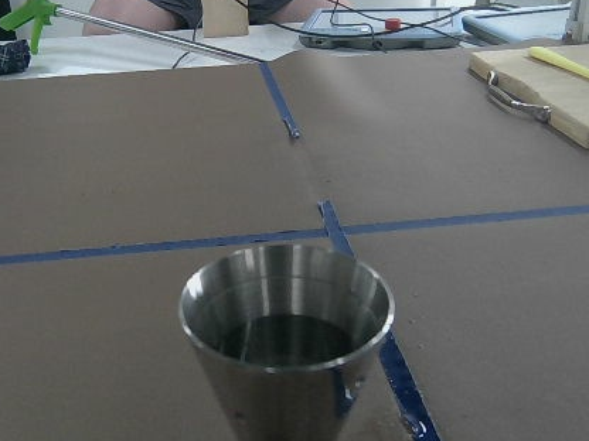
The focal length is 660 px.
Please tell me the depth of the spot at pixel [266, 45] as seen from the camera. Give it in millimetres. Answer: 1246 millimetres
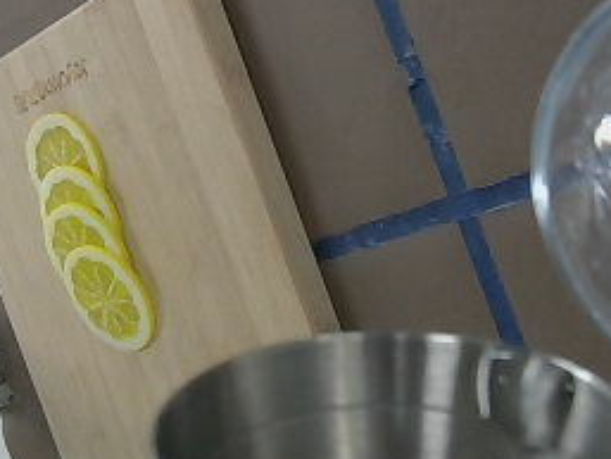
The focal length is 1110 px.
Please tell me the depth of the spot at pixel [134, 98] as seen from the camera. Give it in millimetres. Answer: 505 millimetres
